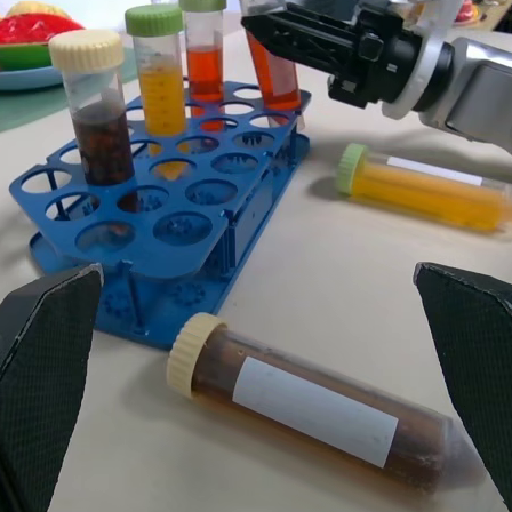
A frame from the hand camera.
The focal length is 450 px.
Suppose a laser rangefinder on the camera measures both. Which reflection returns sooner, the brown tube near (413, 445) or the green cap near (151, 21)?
the brown tube
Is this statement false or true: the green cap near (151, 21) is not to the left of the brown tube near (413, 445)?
false
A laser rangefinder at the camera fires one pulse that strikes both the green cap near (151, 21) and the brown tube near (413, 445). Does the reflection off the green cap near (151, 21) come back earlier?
no
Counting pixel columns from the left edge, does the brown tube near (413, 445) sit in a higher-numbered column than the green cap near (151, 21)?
yes
